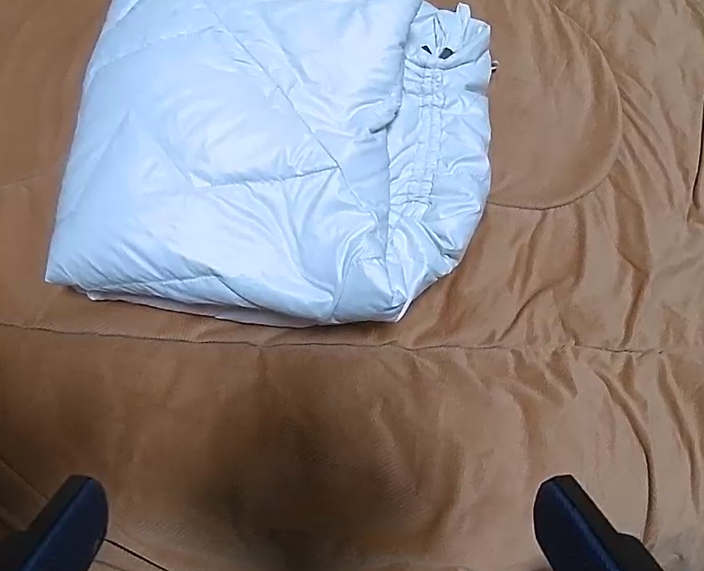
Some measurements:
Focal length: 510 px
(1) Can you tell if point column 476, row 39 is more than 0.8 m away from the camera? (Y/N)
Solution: N
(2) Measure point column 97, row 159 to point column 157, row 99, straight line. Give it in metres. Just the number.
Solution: 0.070
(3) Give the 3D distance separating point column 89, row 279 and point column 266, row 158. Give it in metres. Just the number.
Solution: 0.160
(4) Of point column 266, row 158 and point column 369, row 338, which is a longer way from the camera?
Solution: point column 369, row 338
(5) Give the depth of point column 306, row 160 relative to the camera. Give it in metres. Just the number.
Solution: 0.371
